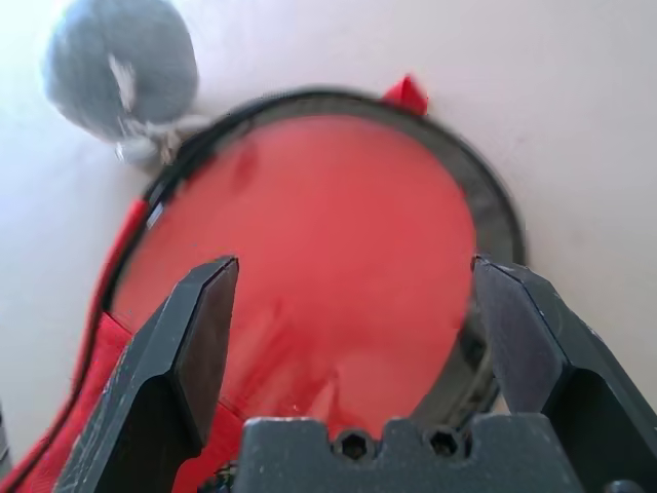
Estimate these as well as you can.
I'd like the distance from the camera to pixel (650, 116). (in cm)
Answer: Approximately 19.2 cm.
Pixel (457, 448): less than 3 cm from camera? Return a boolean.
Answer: false
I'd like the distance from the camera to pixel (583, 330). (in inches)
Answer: Somewhere near 3.2 in.
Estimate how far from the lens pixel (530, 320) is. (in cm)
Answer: It's about 8.9 cm away.
